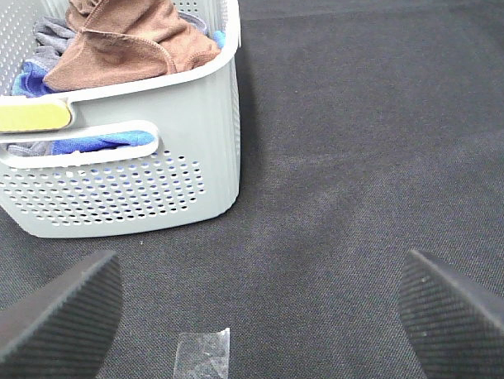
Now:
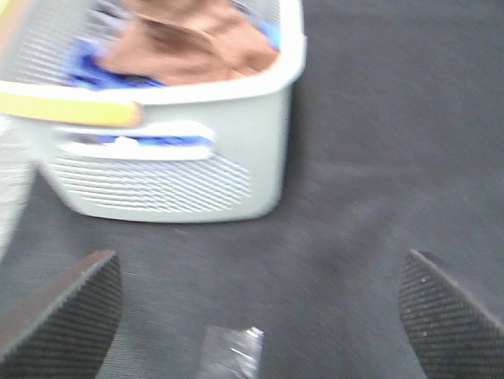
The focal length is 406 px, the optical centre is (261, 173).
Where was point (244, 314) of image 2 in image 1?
[213, 315]
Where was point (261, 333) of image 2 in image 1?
[232, 332]
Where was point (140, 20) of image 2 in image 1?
[80, 33]
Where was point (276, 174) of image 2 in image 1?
[231, 168]
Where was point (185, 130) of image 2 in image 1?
[123, 125]
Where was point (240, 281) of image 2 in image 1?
[207, 283]
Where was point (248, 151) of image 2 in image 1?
[195, 144]
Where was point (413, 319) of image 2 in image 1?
on the gripper
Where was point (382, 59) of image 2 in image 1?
[332, 54]
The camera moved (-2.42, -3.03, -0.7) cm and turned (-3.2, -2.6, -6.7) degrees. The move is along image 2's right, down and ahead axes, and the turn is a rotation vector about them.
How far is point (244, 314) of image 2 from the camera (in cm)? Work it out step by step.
Match in image 1: (213, 315)
Lens distortion: small
With the camera's turn undone = (213, 315) rotated by (3.2, 2.6, 6.7) degrees = (218, 284)
Parallax in y = 284 - 314 = -30 px
Pixels from centre = 284 - 173 = 111 px
Depth = (focal length · move down - pixels from centre · move ahead) / parallax = (406 · (-3.03) - 111 · (-0.7)) / (-30) = (-1230.18 - (-77.7)) / (-30) = -1152.48 / (-30) = 38.4 cm
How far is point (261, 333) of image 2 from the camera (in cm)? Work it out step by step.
Match in image 1: (232, 332)
Lens distortion: small
With the camera's turn undone = (232, 332) rotated by (3.2, 2.6, 6.7) degrees = (234, 303)
Parallax in y = 303 - 333 = -30 px
Pixels from centre = 303 - 173 = 130 px
Depth = (focal length · move down - pixels from centre · move ahead) / parallax = (406 · (-3.03) - 130 · (-0.7)) / (-30) = (-1230.18 - (-91)) / (-30) = -1139.18 / (-30) = 38.0 cm
